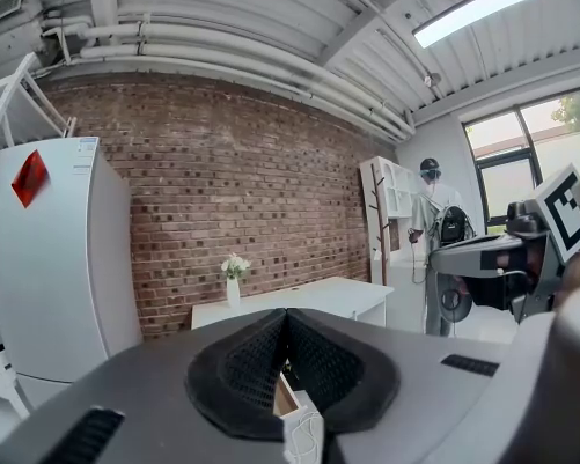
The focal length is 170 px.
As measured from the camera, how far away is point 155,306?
0.904 metres

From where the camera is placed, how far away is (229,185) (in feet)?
3.941

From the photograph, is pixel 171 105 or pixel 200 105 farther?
pixel 200 105

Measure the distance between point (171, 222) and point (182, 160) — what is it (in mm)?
438

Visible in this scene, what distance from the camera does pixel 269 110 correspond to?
141.9 centimetres

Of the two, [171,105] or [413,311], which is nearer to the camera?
[171,105]

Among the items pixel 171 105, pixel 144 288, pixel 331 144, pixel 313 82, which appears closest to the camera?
pixel 144 288

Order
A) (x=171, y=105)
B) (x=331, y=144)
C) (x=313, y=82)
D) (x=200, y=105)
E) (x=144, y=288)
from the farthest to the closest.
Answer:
(x=331, y=144) > (x=313, y=82) > (x=200, y=105) > (x=171, y=105) > (x=144, y=288)

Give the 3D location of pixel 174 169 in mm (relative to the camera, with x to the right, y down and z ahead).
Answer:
(-780, -416, 1011)

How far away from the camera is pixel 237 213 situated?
1.221 metres

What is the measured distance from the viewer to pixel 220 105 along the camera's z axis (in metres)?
1.189

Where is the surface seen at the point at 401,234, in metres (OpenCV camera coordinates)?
(1.531, 0.043, 2.189)

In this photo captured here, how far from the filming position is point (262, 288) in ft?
4.176

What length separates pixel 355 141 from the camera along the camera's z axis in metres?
2.030

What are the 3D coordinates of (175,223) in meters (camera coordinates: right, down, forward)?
(-0.734, -0.047, 1.006)

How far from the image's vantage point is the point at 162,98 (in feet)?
3.128

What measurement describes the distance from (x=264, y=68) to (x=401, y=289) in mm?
2383

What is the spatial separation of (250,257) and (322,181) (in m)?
0.998

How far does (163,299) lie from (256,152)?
126.0 centimetres

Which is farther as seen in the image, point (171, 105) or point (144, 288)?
point (171, 105)

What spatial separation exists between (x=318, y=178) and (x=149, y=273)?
1565 millimetres

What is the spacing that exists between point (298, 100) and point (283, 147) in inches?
27.41

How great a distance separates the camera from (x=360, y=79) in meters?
1.672
